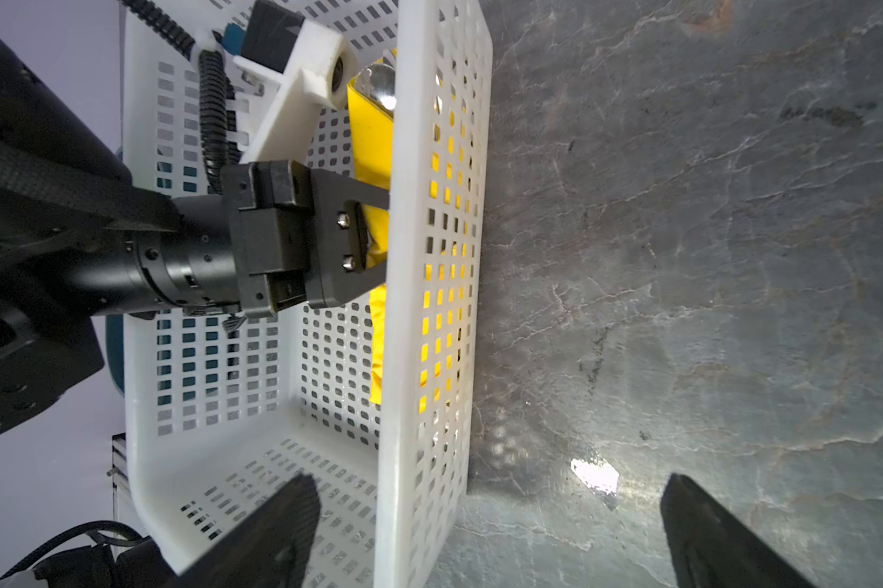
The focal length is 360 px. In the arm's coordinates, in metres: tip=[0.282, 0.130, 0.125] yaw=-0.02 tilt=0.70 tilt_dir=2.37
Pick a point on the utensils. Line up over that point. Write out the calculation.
Utensils: at (379, 86)
Going straight down, the gripper lands at: (597, 387)
Error right in the image ≈ -0.106 m
Error up in the image ≈ 0.153 m
Image right, in the arm's axes = (cos(yaw), sin(yaw)) = (cos(-0.02), sin(-0.02)) = (1.000, -0.020)
Image up, in the arm's axes = (-sin(yaw), cos(yaw)) = (0.020, 1.000)
Move = error right × image right + error up × image up = -0.106 × (1.000, -0.020) + 0.153 × (0.020, 1.000) = (-0.103, 0.155) m
Target = tip + move = (0.282, 0.130) + (-0.103, 0.155) = (0.179, 0.285) m
Length of the move = √((-0.103)² + 0.155²) = 0.186 m
Lined up already (within 0.02 m)? 0.186 ≥ 0.02, so no
